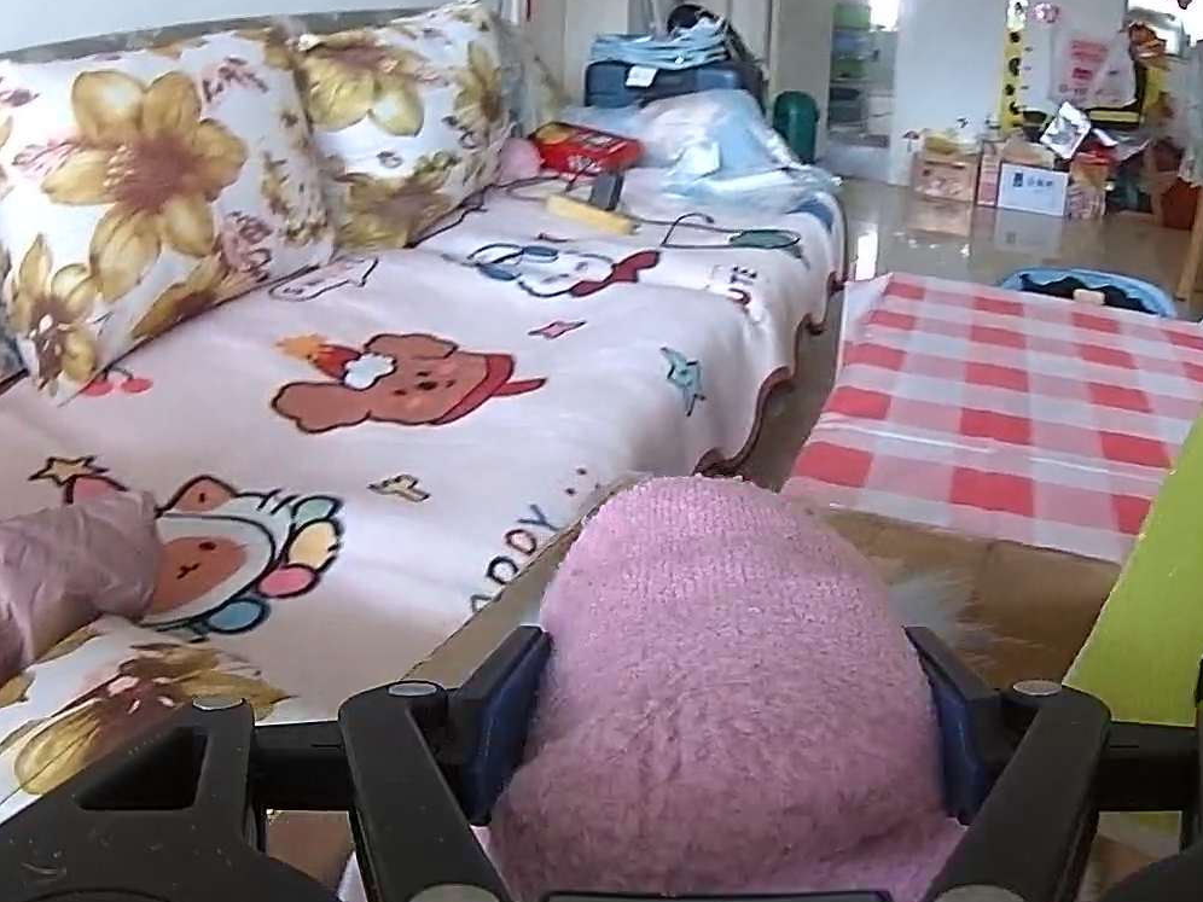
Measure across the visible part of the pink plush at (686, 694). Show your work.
Actual size ≈ 5.4 cm
Edge pixels: (540, 693), (930, 697)
Apparent size = sqrt((930 - 540)^2 + (697 - 693)^2) = 390 px
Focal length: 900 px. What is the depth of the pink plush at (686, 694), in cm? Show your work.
Depth = focal length * actual size / apparent size = 900 * 5.4 / 390 = 12.5 cm
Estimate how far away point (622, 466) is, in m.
0.78
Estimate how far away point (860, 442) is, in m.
0.61
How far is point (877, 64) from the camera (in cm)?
487.3
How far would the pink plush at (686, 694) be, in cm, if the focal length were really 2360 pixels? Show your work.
Depth = focal length * actual size / apparent size = 2360 * 5.4 / 390 = 32.7 cm
